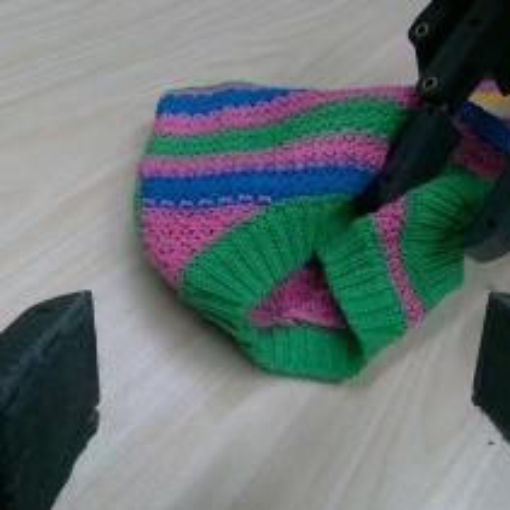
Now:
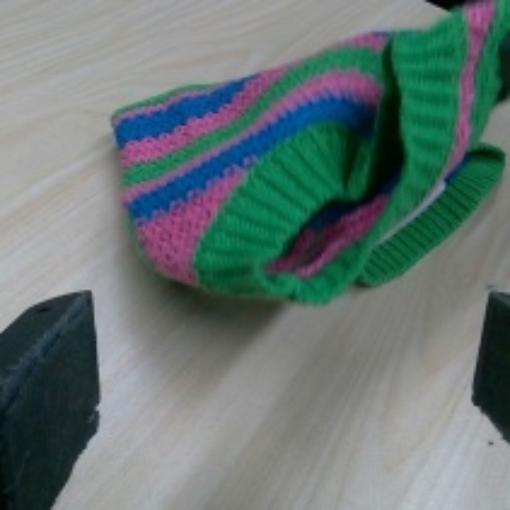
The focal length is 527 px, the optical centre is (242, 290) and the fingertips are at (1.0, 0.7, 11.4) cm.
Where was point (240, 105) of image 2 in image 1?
[276, 110]
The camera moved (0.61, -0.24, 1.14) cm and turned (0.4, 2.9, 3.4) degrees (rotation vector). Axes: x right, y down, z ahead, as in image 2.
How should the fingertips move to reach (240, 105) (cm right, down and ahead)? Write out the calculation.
In image 1: (276, 110)
Lens distortion: small
Corrected for the turn = (276, 110) rotated by (-0.4, -2.9, -3.4) degrees = (239, 113)
Shift in y = 113 - 105 = 8 px, too small to triangulate
Estimated depth ≈ 19.4 cm
Right of the camera = (x - centre x) · depth / focal length = (240 - 242) · 19.4 / 527 = -0.1 cm
Down from the camera = (y - centre y) · depth / focal length = (105 - 290) · 19.4 / 527 = -6.8 cm
Offset = (right, down, depth) - fingertips = (-0.1, -6.8, 19.4) - (1.0, 0.7, 11.4) = (-1.1, -7.5, 8.0) cm
Would the fingertips close on that exact spot? no
